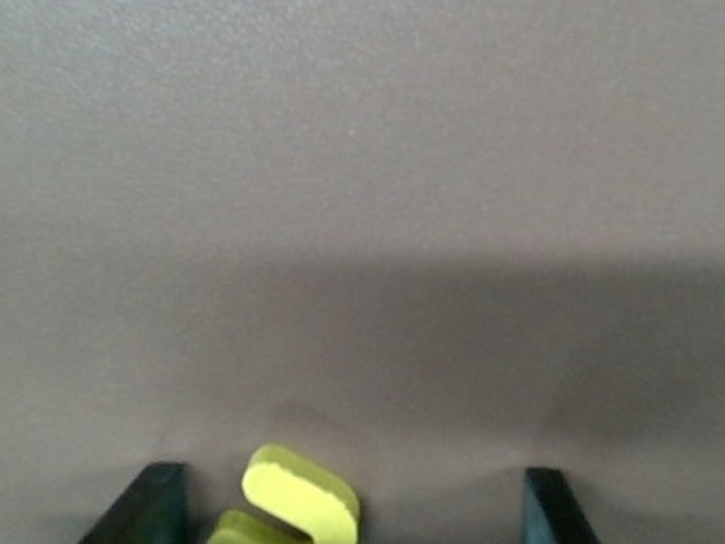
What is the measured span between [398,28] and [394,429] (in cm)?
7.3

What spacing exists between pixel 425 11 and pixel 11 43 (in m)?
0.074

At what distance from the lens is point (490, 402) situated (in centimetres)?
15.1

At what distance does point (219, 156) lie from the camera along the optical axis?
146 mm

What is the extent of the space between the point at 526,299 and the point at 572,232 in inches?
0.58

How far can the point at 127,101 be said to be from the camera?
146 millimetres

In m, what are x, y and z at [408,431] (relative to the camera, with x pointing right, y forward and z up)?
(0.009, 0.153, -0.029)

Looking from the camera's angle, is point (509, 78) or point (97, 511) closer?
point (509, 78)

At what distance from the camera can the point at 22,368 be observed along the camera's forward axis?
0.513 feet

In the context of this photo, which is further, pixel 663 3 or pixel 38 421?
pixel 38 421

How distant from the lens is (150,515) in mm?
143

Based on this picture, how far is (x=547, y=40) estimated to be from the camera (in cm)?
13.8

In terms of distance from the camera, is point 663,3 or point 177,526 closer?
point 663,3

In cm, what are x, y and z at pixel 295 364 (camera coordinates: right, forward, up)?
(-1.2, 15.2, -1.7)

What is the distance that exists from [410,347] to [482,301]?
0.051ft

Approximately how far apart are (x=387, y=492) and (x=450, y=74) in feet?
0.255

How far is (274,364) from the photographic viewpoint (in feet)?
0.500

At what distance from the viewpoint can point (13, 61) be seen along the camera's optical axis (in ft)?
0.480

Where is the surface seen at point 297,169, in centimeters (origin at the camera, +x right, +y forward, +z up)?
(-1.1, 14.6, 1.9)

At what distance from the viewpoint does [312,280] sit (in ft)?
0.489
